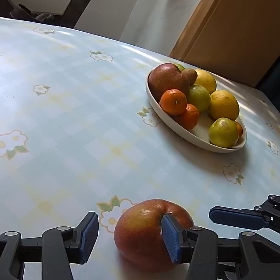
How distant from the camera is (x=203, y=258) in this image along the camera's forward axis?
0.074 m

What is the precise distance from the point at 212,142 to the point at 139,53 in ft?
0.862

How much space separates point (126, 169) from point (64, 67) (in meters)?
0.197

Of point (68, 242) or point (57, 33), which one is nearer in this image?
point (68, 242)

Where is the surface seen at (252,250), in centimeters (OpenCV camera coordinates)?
(4.3, 4.1, 7.7)

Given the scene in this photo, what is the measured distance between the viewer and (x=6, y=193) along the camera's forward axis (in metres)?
0.182

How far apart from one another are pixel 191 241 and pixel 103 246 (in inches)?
4.44

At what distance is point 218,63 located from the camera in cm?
64.1

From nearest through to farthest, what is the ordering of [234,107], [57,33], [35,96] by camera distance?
[35,96] → [234,107] → [57,33]

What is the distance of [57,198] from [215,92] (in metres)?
0.312

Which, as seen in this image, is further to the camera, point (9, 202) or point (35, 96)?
point (35, 96)

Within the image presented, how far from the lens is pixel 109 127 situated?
29.3cm

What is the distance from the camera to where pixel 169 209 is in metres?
0.168

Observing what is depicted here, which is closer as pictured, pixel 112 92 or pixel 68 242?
pixel 68 242

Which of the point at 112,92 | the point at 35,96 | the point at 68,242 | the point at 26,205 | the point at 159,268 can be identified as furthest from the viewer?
the point at 112,92

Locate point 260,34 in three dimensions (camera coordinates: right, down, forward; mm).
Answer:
(348, -311, 579)

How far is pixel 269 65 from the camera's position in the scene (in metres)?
0.671

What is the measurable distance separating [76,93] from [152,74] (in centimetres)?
11.7

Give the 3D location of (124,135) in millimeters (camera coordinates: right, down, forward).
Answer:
(-19, -6, 295)

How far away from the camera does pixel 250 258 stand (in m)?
0.070

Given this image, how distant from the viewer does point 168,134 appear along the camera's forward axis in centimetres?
33.2

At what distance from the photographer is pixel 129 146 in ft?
0.936

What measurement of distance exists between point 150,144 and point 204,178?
84mm
